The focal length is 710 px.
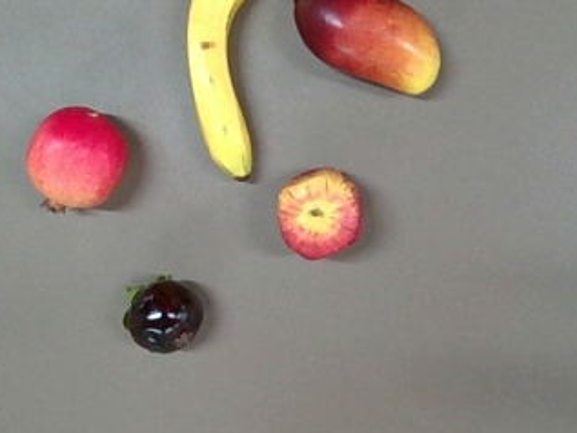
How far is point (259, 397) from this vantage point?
61.3 centimetres

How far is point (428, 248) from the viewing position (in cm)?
58.7

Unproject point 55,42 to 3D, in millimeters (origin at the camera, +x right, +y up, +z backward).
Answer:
(-192, 143, -608)

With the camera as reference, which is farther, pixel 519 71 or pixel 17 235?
pixel 17 235

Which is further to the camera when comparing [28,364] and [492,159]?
[28,364]

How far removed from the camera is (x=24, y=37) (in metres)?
0.610

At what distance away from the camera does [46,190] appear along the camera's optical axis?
22.07 inches

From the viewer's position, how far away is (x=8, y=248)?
62.7cm

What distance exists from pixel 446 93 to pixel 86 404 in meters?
0.414

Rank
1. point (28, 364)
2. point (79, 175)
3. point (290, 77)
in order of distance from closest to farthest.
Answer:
point (79, 175) < point (290, 77) < point (28, 364)

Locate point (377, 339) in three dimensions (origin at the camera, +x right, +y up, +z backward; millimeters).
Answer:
(77, -106, -598)

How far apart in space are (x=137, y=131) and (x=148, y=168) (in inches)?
1.24

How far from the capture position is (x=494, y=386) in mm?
590

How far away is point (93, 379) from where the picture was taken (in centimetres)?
62.9

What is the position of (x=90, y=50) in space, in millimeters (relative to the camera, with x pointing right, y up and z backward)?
(-163, 137, -605)

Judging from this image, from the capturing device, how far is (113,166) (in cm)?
56.8

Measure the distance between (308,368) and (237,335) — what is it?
0.223 feet

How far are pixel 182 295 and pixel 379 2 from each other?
0.899 ft

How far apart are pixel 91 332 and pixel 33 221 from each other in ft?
0.355

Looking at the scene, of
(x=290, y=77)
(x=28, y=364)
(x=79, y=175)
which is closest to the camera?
(x=79, y=175)

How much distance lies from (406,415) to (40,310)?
33.4 centimetres

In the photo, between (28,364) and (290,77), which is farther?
(28,364)

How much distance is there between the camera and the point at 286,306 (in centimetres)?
60.4
